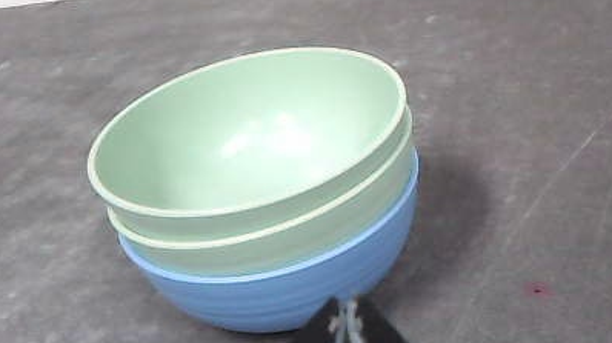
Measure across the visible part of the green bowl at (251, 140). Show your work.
Physical size ≈ 12.7 cm
Opposite edges: (97, 193), (404, 91)
Size in pixels = √((404 − 97)² + (193 − 91)²) = 324 px
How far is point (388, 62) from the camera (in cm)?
52.9
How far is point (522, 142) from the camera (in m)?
0.401
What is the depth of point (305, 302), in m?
0.273
